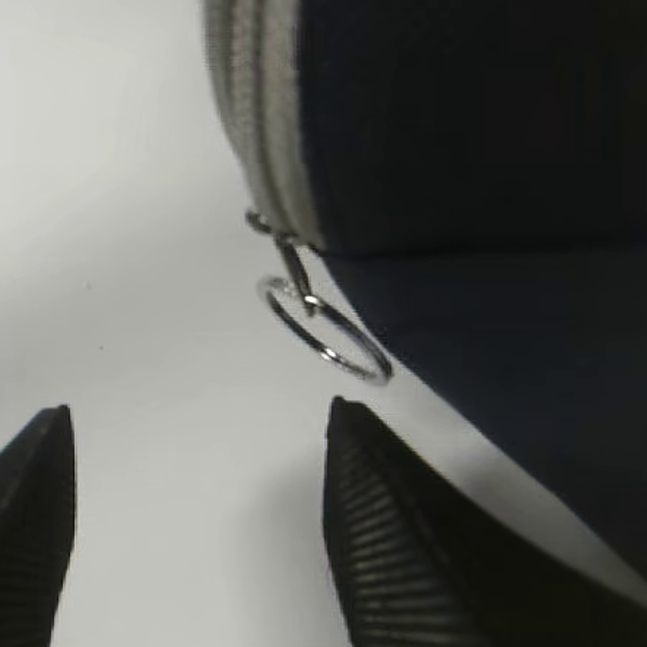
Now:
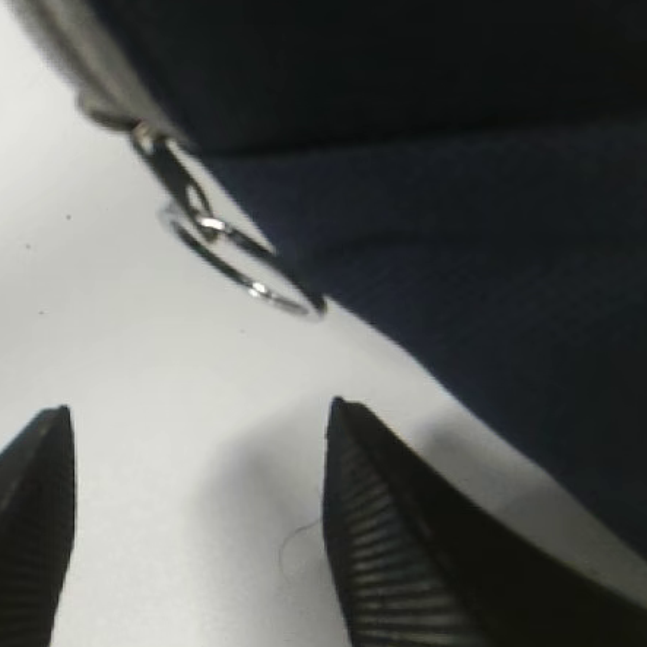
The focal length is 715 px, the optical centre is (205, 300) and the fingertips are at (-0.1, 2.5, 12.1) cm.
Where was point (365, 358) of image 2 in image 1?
[421, 420]
